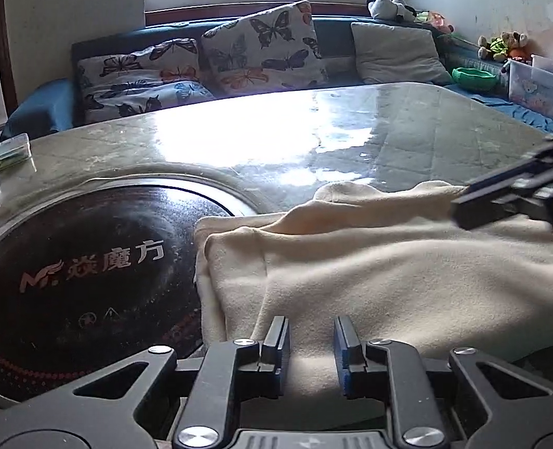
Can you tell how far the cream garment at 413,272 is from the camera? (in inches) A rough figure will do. Around 7 inches.
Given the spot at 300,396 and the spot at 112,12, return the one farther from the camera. The farther one is the spot at 112,12.
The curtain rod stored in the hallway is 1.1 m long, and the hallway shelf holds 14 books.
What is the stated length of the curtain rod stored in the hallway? 1.1 m
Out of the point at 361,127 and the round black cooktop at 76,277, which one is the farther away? The point at 361,127 is further away.
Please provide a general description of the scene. A folded beige cloth lies on a shiny table beside a round black surface bearing light-coloured writing, with black gripper jaws in the foreground. Part of another dark mechanical device is visible at the right edge. Behind the table is a blue sofa with patterned cushions, and there are soft toys and a green bowl towards the upper right.
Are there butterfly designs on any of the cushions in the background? Yes, there are butterfly designs on cushions in the background.
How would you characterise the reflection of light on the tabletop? Bright, with strong glare
